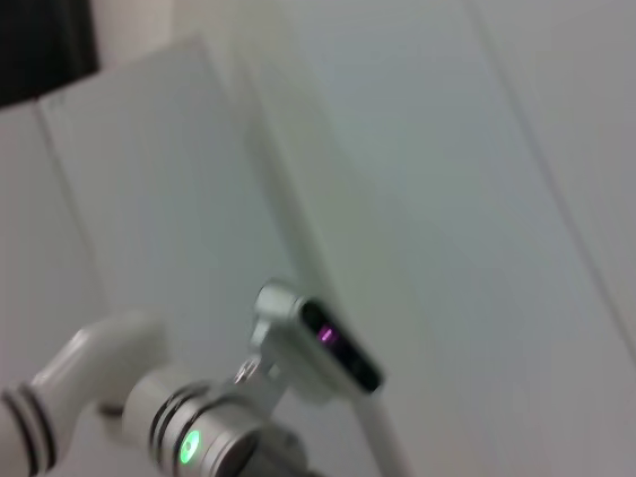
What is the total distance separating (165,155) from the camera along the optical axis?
1316mm

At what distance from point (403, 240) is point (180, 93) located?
2.208 ft

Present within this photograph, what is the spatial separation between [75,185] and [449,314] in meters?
0.815

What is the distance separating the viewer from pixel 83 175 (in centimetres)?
131.5

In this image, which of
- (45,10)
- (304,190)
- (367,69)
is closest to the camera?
(367,69)

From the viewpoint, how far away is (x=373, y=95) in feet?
2.546

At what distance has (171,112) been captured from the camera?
4.347 feet

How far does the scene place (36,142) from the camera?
1.325 meters

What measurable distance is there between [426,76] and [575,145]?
0.197m

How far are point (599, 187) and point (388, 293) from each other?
471 mm

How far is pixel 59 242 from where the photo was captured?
1.305 m

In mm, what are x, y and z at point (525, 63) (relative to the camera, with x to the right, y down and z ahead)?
(160, -135, 529)

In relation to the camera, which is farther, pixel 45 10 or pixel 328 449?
pixel 45 10

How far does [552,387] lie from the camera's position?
2.179ft

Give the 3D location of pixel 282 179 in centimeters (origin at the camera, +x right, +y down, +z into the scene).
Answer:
(-6.1, -10.4, 119.7)

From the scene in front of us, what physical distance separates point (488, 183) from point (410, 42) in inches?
6.24

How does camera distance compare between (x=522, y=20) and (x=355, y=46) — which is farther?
(x=355, y=46)

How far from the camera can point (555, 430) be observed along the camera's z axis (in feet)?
2.260

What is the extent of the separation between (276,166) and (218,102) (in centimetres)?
21.9

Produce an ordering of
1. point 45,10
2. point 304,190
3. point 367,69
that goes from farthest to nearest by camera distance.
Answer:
point 45,10
point 304,190
point 367,69

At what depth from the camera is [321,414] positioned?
4.115 ft

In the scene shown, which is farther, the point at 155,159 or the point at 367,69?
the point at 155,159

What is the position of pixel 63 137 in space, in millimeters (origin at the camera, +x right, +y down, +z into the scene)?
(-479, -190, 1323)
